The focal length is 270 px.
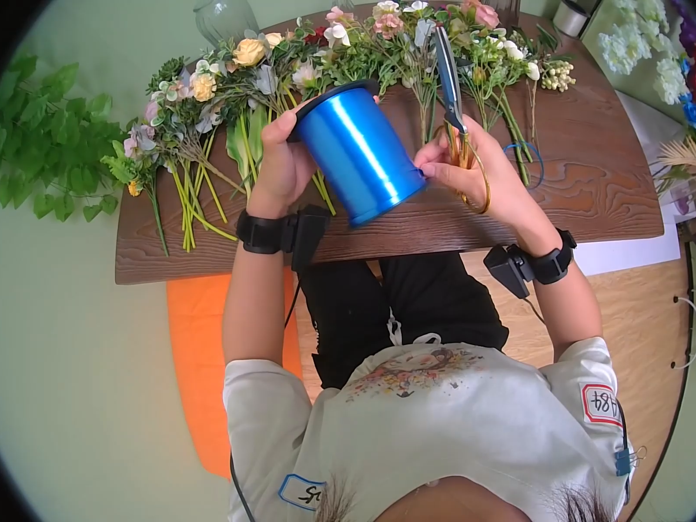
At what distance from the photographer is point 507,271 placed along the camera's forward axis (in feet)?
0.79

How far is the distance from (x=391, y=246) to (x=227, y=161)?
321mm

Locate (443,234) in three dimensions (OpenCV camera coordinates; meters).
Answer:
(0.120, -0.034, 0.323)

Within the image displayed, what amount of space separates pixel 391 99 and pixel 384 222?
203mm

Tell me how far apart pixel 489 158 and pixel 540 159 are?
0.708ft

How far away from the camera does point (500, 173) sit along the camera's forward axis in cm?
18.5

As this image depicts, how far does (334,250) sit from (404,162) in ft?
0.57

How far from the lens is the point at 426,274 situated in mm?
491

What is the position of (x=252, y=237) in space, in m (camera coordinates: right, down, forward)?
(-0.091, -0.023, 0.246)

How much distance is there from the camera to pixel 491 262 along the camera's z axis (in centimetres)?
24.8

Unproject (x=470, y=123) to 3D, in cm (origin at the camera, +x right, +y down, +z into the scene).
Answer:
(10.4, -12.0, 19.2)

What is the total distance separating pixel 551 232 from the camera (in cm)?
19.6

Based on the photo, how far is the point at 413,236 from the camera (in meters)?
0.33

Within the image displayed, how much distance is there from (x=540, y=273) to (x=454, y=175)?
132mm

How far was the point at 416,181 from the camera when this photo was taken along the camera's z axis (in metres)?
0.20

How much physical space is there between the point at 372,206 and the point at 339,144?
0.180 ft

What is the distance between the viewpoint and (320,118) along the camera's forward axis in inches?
7.30

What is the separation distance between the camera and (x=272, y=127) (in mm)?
170
